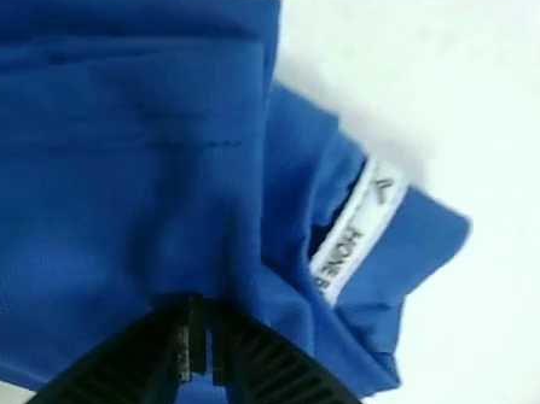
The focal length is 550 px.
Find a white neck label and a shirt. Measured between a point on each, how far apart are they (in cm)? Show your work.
White neck label: at (349, 230), depth ~ 12.6 cm
Shirt: at (54, 164), depth ~ 12.8 cm
Offset in the image plane ~ 7.0 cm
Depth offset = 12.8 - 12.6 = 0.2 cm
Distance = sqrt(offset in the image plane**2 + depth offset**2) = sqrt(7.0**2 + 0.2**2) = 7.0 cm
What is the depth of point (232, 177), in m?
0.123
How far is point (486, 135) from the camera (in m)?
0.132
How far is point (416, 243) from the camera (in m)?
0.130
